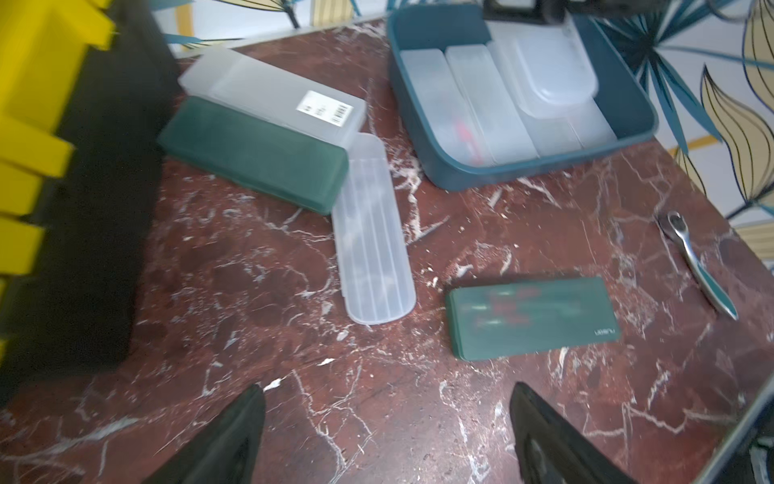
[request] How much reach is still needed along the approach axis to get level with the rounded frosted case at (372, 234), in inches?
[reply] 8.7 inches.
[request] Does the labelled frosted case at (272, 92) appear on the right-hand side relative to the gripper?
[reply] No.
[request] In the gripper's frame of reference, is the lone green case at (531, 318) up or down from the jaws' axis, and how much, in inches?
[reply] 4.7 inches down.
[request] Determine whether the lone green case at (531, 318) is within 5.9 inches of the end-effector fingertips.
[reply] No.
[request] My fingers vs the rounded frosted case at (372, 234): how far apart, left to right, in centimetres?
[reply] 1.6 centimetres left.
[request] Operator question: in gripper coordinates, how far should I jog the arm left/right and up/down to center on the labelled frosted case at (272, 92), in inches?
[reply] 5.4 inches left / 3.5 inches up.
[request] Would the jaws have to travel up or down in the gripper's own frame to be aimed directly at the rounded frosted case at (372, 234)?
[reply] Down.
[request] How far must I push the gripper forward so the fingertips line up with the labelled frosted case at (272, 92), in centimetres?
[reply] 30.4 centimetres.
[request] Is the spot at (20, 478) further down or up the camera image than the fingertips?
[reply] Down.
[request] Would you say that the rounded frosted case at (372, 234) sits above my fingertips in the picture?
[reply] Yes.
